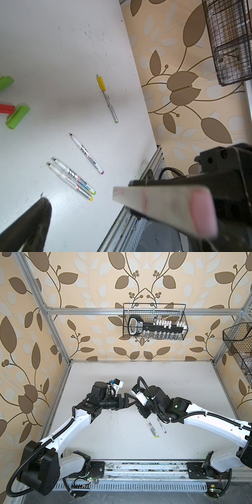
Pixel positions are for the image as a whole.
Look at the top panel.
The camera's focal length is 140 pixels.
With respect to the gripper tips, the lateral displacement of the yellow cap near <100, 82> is 5 cm to the left.
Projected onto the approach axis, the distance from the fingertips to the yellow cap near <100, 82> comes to 35 cm.
